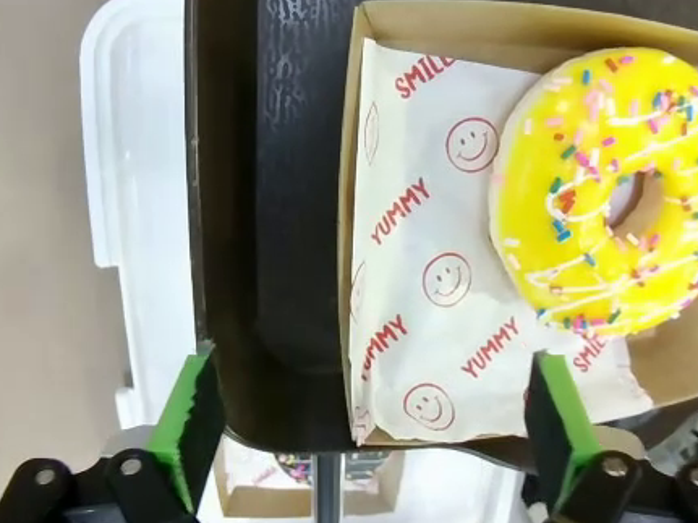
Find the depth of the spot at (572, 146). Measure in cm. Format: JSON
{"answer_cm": 14.8}
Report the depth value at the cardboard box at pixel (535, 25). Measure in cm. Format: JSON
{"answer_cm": 14.3}
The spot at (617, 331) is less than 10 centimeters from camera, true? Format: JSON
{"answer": false}
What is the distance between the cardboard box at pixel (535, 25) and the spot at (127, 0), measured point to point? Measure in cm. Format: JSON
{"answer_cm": 26.6}
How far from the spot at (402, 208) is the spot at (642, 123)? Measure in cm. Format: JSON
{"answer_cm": 7.2}
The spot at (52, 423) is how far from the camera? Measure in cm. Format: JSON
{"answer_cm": 43.7}
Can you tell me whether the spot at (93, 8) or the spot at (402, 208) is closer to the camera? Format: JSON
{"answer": "spot at (402, 208)"}
